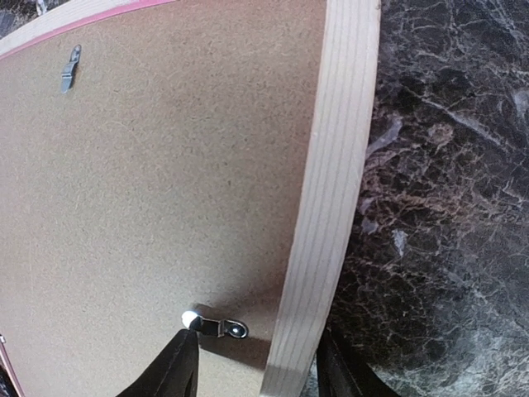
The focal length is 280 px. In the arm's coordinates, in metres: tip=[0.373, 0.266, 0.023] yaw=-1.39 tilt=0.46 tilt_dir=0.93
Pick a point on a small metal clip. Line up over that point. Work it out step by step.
Small metal clip: pixel (69, 72)
Where the gripper would land: (260, 339)
Gap right in the picture ≈ -0.102 m
Gap up in the picture ≈ 0.115 m
Picture right, in the arm's axes = (cos(yaw), sin(yaw)) = (cos(-1.39), sin(-1.39)) = (0.180, -0.984)
Picture up, in the arm's axes = (-sin(yaw), cos(yaw)) = (0.984, 0.180)
Move = gap right * picture right + gap up * picture up = -0.102 * (0.180, -0.984) + 0.115 * (0.984, 0.180) = (0.095, 0.121) m
New position = tip + move = (0.373, 0.266) + (0.095, 0.121) = (0.468, 0.387) m
Distance to move = sqrt(0.095^2 + 0.121^2) = 0.154 m
Lined up before moving (within 0.02 m)? 0.154 >= 0.02, so no
